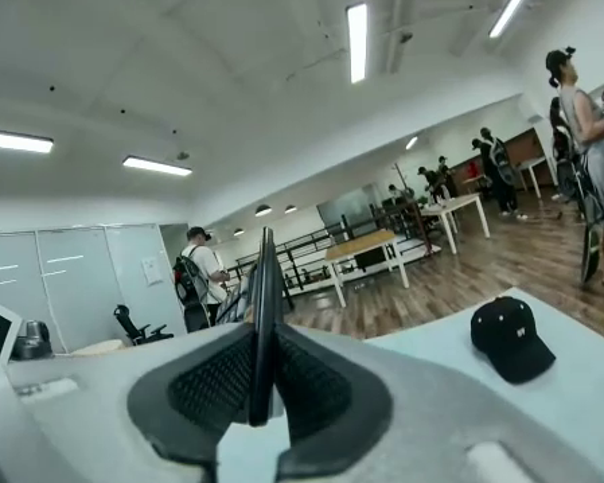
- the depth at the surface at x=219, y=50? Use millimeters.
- 1781 millimeters
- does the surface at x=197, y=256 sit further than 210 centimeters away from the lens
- no
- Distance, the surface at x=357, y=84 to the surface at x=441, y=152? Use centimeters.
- 402.1 centimeters
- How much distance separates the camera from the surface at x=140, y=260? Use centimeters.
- 285.3 centimeters
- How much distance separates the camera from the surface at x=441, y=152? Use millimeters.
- 5594 millimeters
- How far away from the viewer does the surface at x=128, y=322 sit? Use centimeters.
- 199.9 centimeters
